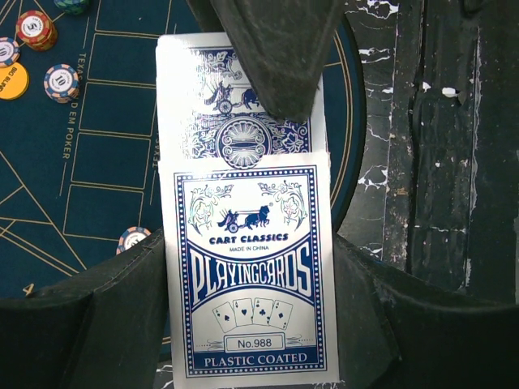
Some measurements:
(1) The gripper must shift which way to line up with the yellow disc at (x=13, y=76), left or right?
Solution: left
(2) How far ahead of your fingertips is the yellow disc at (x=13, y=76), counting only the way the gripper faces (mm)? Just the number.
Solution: 274
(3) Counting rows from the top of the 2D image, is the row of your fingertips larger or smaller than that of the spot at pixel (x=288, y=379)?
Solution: Smaller
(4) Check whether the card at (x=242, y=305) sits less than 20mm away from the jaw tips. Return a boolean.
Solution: False
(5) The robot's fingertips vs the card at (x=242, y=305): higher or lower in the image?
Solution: Higher
